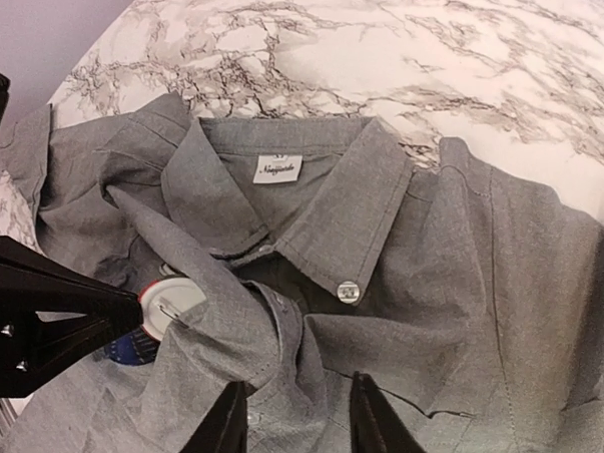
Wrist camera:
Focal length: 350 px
Prompt: If a tool sweeps the brooch @ (171, 305) leftward in the camera image, does the brooch @ (171, 305) get closer to the collar @ (310, 217)?
Response: no

Prompt: A person stands across from the camera looking straight at it. To that person, is the brooch @ (171, 305) on the left or right side of the collar @ (310, 217)?
Response: right

Prompt: If y counts upward from the bottom of the image, does min(y of the brooch @ (171, 305), y of the collar @ (310, 217)) equal the y of the brooch @ (171, 305)?
Response: yes

